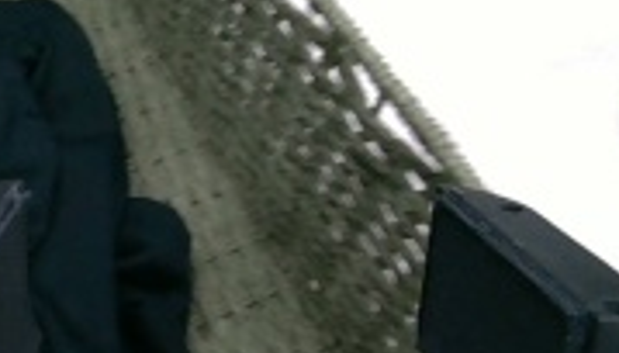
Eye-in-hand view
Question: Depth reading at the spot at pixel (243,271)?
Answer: 293 millimeters.

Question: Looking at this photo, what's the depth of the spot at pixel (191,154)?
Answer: 321 millimeters.

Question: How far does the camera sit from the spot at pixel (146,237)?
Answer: 258 millimeters.

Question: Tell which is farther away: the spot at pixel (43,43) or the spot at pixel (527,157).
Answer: The spot at pixel (527,157).

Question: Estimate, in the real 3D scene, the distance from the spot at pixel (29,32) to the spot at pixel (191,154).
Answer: 83 millimeters.

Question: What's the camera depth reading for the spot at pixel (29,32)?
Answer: 282 millimeters.

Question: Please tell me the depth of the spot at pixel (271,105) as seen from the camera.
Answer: 264 millimeters.

